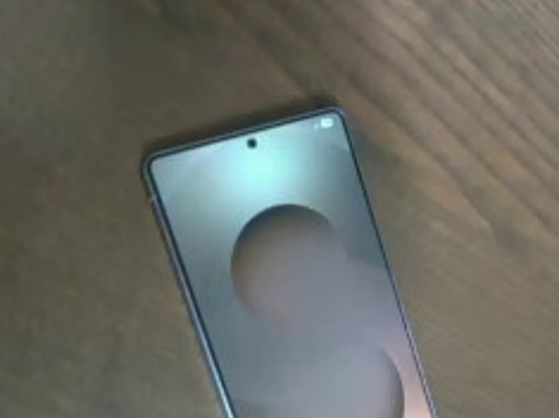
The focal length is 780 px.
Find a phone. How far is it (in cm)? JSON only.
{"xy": [260, 203], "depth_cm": 27.2}
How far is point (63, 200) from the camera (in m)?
0.247
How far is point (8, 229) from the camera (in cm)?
23.8
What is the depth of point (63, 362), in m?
0.246
